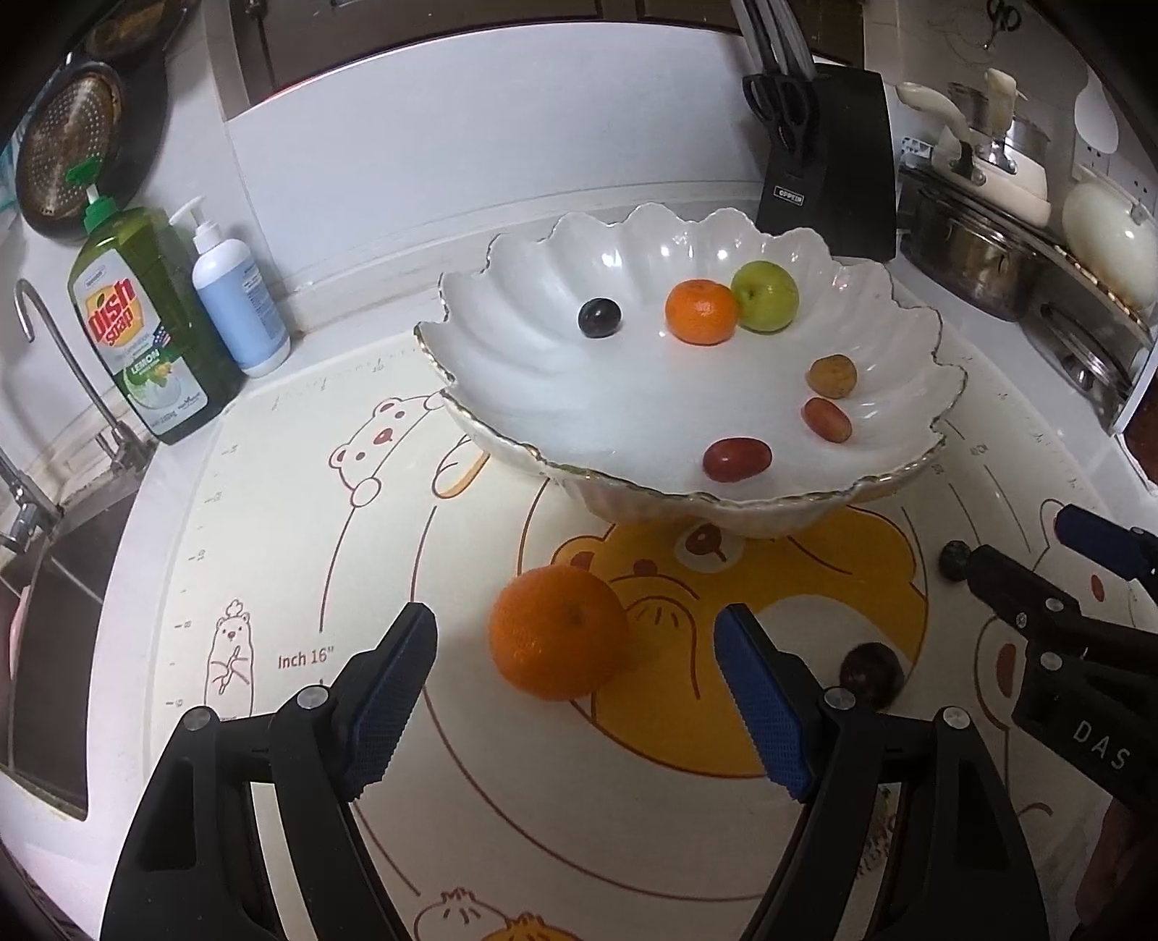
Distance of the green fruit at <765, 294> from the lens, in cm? 24.3 cm
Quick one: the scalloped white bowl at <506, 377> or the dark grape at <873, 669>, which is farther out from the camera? the scalloped white bowl
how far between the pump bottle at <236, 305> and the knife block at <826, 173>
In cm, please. 53.5 cm
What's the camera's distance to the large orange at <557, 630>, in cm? 13.2 cm
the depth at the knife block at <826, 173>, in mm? 280 mm
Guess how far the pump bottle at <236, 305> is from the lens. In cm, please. 27.3 cm
